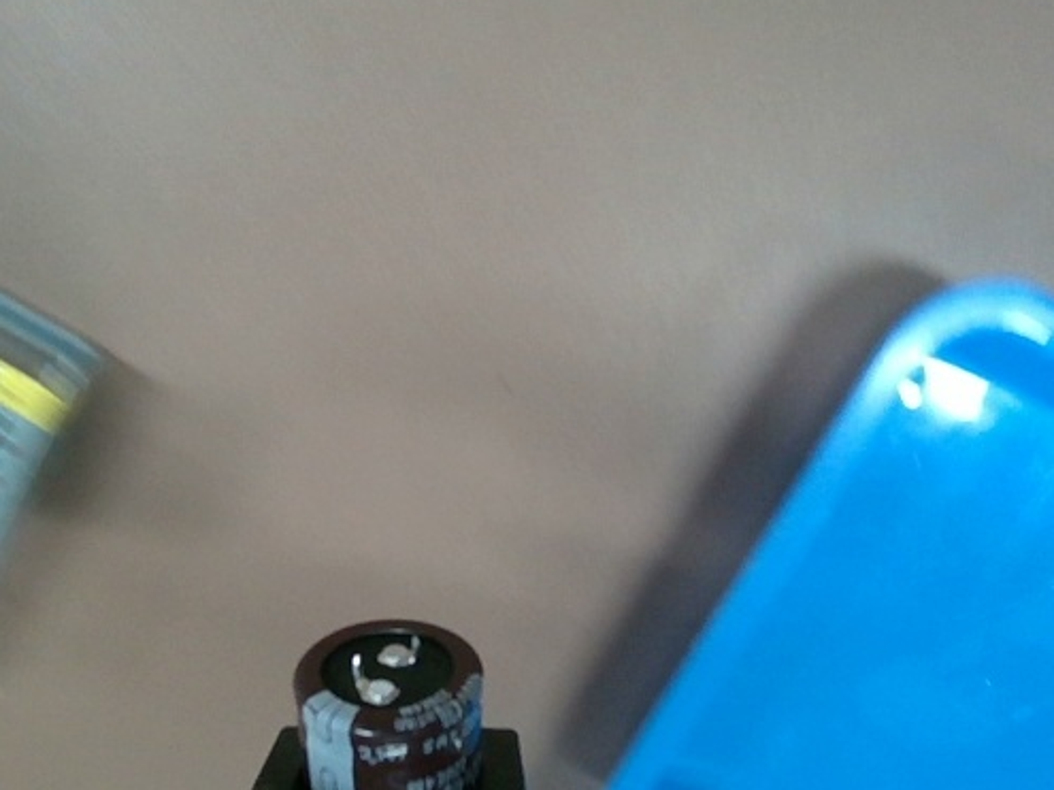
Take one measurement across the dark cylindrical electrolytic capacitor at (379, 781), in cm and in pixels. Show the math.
Actual size ≈ 2.8 cm
Edge pixels: (311, 789), (478, 770)
Size in the image = sqrt((478 - 311)^2 + (789 - 770)^2) = 168 px
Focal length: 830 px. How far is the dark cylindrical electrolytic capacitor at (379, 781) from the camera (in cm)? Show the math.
Depth = focal length * actual size / size in the image = 830 * 2.8 / 168 = 13.8 cm
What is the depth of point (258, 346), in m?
0.262
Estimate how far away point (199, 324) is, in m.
0.258
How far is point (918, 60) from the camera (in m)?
0.250
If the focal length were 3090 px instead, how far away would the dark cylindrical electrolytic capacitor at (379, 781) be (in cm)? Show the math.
Depth = focal length * actual size / size in the image = 3090 * 2.8 / 168 = 51.5 cm
